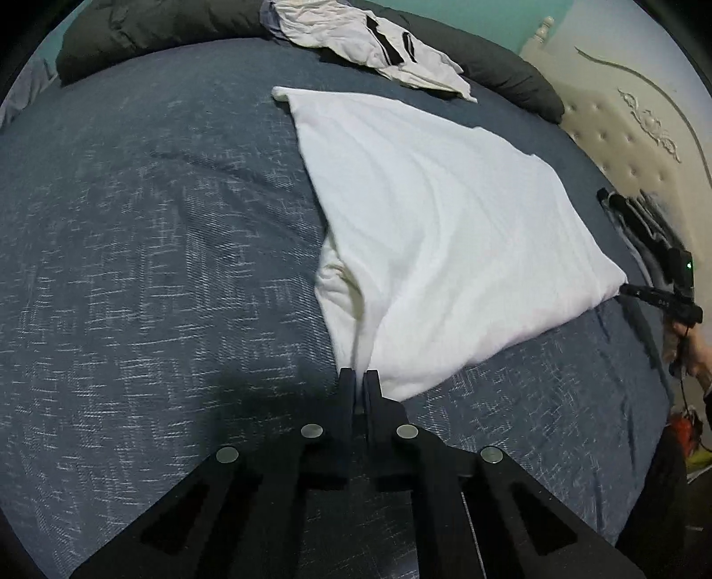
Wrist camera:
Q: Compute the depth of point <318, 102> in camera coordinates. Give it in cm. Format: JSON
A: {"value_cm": 21.1}
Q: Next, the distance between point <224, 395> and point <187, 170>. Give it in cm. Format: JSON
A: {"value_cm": 14.4}
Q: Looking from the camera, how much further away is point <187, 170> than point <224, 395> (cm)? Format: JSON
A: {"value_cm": 3.8}
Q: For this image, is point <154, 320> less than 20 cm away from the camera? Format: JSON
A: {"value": true}
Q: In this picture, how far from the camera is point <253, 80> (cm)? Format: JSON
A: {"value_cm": 23.6}
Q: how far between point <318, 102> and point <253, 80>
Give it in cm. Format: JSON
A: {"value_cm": 12.4}
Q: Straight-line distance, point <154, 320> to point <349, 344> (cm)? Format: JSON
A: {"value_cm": 9.5}
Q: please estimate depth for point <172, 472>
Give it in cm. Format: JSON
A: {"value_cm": 7.5}
